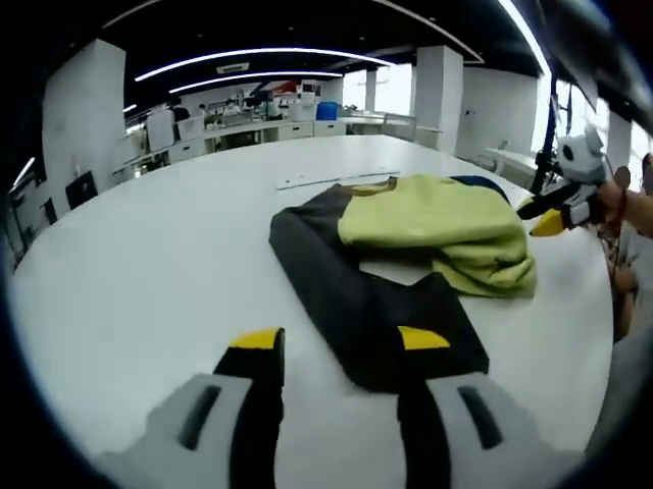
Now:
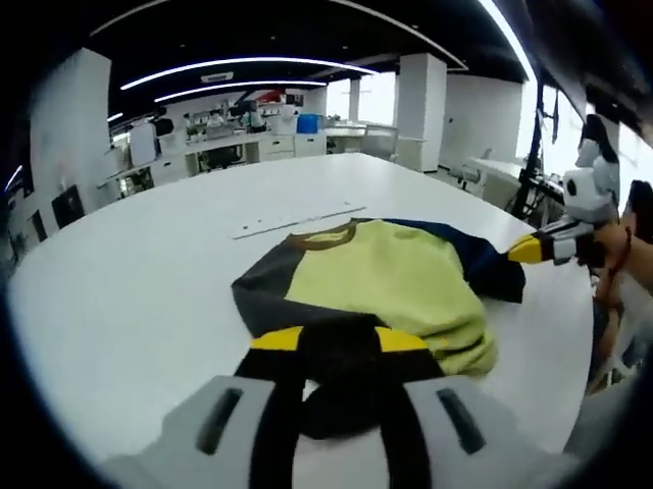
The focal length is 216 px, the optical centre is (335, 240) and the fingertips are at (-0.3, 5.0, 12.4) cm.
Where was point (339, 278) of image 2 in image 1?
[388, 215]
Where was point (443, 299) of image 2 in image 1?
[489, 216]
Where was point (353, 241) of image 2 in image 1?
[395, 190]
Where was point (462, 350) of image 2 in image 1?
[509, 265]
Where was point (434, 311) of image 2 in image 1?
[483, 225]
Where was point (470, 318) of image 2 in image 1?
[515, 231]
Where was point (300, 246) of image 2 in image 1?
[347, 192]
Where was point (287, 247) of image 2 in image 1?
[333, 193]
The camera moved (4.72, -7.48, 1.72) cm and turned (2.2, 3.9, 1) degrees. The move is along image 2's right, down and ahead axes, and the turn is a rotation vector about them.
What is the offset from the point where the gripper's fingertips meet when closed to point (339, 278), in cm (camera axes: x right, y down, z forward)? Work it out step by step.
Match in image 1: (388, 215)
Lens distortion: small
With the camera's turn undone = (388, 215) rotated by (-2.2, -3.9, -1) degrees = (372, 223)
Disparity in y = 223 − 278 = -55 px
Pixels from centre = 223 − 240 = -17 px
Depth = (focal length × move down − pixels from centre × move ahead) ÷ disparity = (216 × (-7.48) − (-17) × 1.72) ÷ (-55) = (-1615.68 − (-29.24)) ÷ (-55) = -1586.44 ÷ (-55) = 28.8 cm
Right of the camera ≈ 0.4 cm
Down from the camera ≈ 5.2 cm
From the fingertips = (right, down, depth) − fingertips = (0.4, 5.2, 28.8) − (-0.3, 5.0, 12.4) = (0.7, 0.2, 16.4) cm
Between the fingers? no
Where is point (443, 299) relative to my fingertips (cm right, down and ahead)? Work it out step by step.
Match in image 1: (489, 216)
Lens distortion: too large to triangulate
Depth by eye ≈ 17.7 cm
Right of the camera ≈ 10.0 cm
Down from the camera ≈ 5.5 cm
From the fingertips = (right, down, depth) − fingertips = (10.0, 5.5, 17.7) − (-0.3, 5.0, 12.4) = (10.3, 0.5, 5.3) cm
Between the fingers? no
